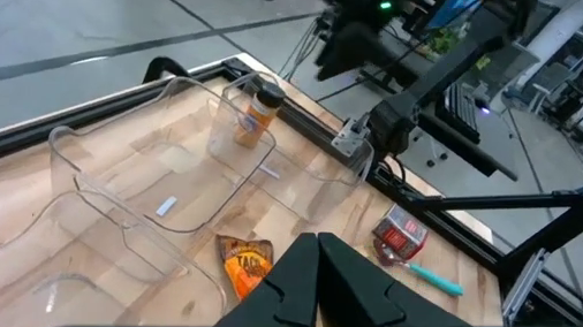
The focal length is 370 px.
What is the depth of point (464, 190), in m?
3.12
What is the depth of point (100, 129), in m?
0.53
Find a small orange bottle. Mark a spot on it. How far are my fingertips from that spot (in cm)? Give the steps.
Where the fingertips would meet: pixel (319, 247), depth ~ 11.0 cm
Small orange bottle: pixel (270, 97), depth ~ 61.0 cm
Forward = object depth - fingertip depth = 61.0 - 11.0 = 50.0 cm
Right of the fingertips ~ -3.3 cm
Down from the fingertips ~ -15.7 cm
Straight-line distance = sqrt(forward**2 + right**2 + down**2) = sqrt(50.0**2 + (-3.3)**2 + (-15.7)**2) = 52.5 cm
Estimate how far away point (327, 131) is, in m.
0.82
